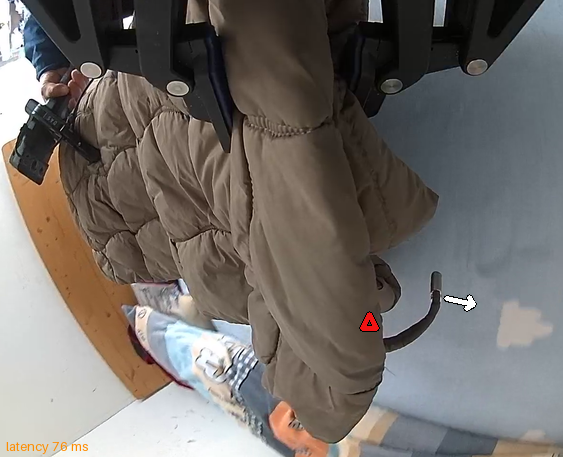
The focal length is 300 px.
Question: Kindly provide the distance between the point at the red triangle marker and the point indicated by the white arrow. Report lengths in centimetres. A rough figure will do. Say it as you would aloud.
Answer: Twenty-five centimetres

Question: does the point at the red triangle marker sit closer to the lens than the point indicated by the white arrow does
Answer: Yep

